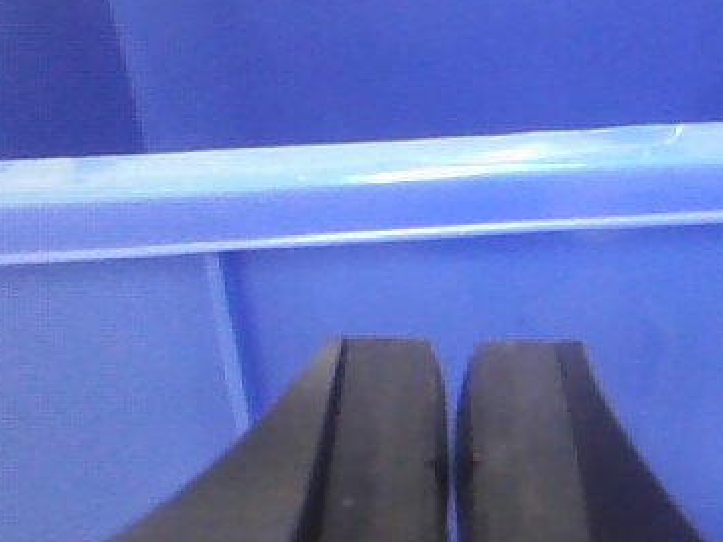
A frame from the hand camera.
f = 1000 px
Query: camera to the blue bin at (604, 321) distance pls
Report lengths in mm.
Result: ~220 mm
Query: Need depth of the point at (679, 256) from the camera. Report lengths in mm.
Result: ~209 mm
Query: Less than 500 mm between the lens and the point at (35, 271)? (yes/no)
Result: yes
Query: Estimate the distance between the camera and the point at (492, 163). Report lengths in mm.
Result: ~188 mm
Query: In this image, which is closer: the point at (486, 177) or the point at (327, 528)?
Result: the point at (327, 528)
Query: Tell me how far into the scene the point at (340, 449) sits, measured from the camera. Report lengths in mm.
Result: ~101 mm
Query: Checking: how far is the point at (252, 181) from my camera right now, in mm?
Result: ~193 mm
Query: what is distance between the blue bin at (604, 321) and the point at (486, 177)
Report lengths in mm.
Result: ~52 mm
